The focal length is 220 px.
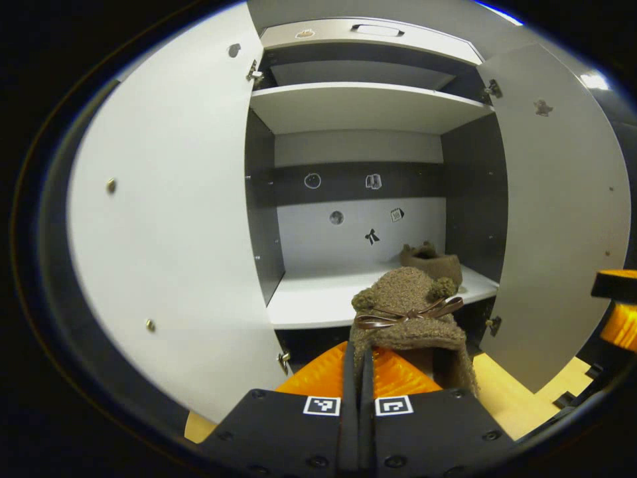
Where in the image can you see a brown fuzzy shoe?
(409,312)

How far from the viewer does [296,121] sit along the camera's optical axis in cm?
43.7

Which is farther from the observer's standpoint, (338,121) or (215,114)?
(338,121)

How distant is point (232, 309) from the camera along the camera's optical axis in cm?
22.3

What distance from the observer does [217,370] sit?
0.506ft

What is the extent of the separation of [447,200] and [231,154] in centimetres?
55.7

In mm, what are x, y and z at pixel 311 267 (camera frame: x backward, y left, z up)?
(-604, 21, -93)

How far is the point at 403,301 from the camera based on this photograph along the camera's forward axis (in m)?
0.141

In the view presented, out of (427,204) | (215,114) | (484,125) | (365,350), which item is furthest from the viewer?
(427,204)

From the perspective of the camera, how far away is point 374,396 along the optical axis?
66mm

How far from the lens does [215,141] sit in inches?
7.81

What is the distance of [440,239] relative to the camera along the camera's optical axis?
0.557 metres

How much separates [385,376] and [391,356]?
2.3 cm

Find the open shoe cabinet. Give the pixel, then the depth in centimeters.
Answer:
(365, 107), 36.1 centimeters

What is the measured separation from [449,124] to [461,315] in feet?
1.939

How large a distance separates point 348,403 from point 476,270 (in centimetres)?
51.5

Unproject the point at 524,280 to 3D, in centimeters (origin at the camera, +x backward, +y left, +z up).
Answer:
(-23.9, -36.5, -8.6)

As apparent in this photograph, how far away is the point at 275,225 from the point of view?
1.789ft

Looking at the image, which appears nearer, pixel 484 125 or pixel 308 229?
pixel 484 125
